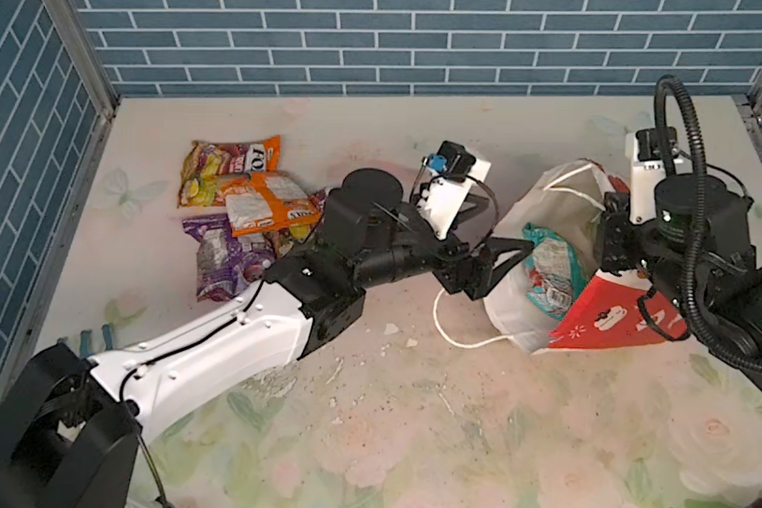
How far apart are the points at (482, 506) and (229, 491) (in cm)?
30.3
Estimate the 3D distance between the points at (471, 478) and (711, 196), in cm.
48.4
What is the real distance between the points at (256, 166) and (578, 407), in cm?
59.7
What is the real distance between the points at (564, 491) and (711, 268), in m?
0.420
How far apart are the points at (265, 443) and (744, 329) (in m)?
0.592
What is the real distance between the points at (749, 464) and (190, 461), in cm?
68.7
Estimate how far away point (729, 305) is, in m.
0.549
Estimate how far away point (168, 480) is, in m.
0.834
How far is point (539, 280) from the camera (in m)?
0.868
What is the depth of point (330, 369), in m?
0.924
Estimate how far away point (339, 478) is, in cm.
83.1
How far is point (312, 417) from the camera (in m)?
0.878
